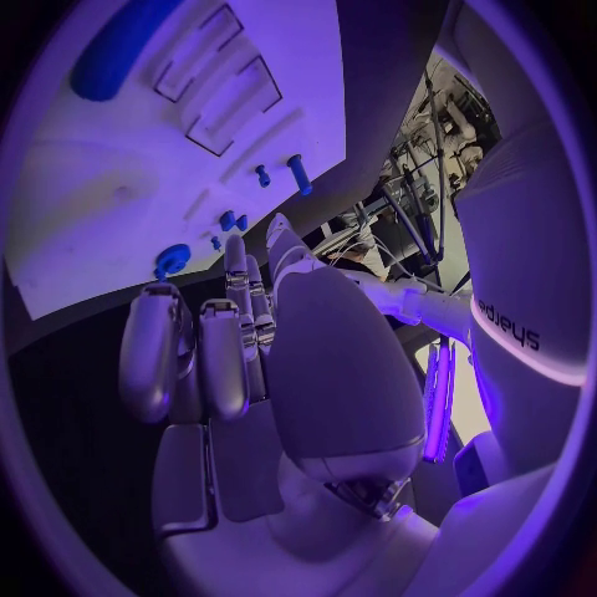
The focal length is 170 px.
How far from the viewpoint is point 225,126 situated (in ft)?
0.313

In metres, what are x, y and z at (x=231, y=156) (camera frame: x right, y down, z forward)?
(-0.066, -0.120, 0.147)

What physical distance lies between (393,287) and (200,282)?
1.967 ft

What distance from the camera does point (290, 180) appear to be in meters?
0.248

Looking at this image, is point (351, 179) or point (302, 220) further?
point (302, 220)

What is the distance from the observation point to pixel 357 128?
198mm

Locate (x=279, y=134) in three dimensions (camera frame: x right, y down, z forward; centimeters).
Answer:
(-1.6, -13.9, 14.6)

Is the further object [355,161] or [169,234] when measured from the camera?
[355,161]

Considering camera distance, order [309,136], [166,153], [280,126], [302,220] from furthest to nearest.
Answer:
[302,220], [309,136], [280,126], [166,153]

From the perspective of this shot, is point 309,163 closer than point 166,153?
No

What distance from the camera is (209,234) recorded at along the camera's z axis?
264 mm

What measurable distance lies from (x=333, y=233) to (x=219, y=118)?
5.439 ft

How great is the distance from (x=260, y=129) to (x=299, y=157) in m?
0.072

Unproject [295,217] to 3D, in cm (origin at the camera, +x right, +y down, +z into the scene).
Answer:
(0.4, -17.8, 44.1)

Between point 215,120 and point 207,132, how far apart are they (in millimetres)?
10

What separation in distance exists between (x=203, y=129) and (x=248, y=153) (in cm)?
7.5

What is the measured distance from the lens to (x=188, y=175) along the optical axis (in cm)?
13.4

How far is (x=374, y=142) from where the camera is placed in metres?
0.251

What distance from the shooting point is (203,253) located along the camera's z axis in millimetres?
312

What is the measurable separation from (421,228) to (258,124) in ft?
2.565

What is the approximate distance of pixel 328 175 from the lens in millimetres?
310

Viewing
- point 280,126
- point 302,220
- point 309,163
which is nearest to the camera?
point 280,126

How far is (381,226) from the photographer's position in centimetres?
136.0
